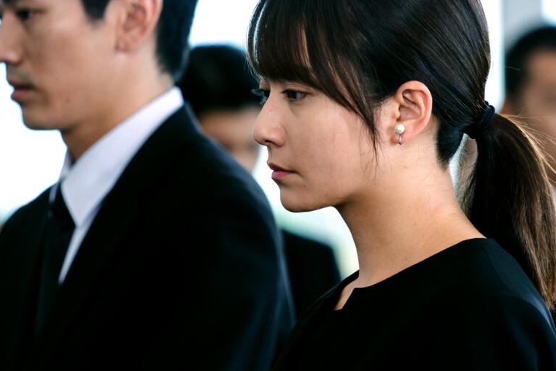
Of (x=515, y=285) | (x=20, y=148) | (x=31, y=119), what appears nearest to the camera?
(x=515, y=285)

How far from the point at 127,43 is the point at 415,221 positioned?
44.7 inches

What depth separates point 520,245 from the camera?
2409 mm

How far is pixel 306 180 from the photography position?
89.7 inches

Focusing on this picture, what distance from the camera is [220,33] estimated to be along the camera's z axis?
7523 millimetres

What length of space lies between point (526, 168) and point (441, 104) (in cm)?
21

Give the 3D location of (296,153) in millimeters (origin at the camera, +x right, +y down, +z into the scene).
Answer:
(20, -34, 2277)

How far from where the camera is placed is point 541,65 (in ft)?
16.9

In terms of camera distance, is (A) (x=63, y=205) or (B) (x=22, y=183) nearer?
(A) (x=63, y=205)

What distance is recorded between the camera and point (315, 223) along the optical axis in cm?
835

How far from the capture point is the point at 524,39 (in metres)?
5.38

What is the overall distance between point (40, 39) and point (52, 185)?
0.40 metres

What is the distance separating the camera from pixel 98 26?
325 cm

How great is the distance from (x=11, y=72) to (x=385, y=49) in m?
1.17

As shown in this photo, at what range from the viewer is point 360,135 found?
87.6 inches

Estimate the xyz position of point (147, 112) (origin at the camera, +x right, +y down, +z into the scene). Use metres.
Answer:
(-0.20, -0.11, 3.27)

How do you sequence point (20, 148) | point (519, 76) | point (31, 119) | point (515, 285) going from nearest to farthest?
point (515, 285) < point (31, 119) < point (519, 76) < point (20, 148)

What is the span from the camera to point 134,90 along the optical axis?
10.8ft

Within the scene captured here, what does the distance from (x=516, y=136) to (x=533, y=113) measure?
2627mm

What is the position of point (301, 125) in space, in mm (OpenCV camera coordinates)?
(25, -62, 2260)

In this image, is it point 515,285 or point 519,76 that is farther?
point 519,76

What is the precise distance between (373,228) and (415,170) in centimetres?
8

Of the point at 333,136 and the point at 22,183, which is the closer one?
the point at 333,136
